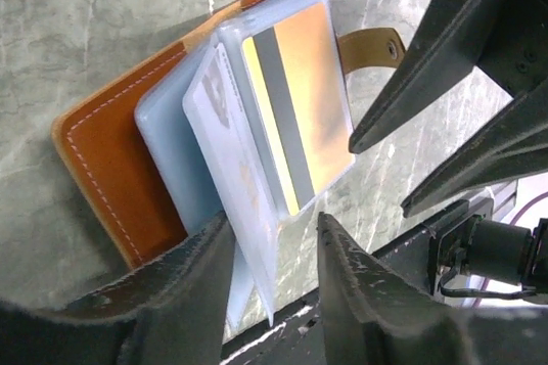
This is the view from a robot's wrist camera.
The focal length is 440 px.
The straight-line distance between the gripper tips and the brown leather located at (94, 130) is 6 centimetres.
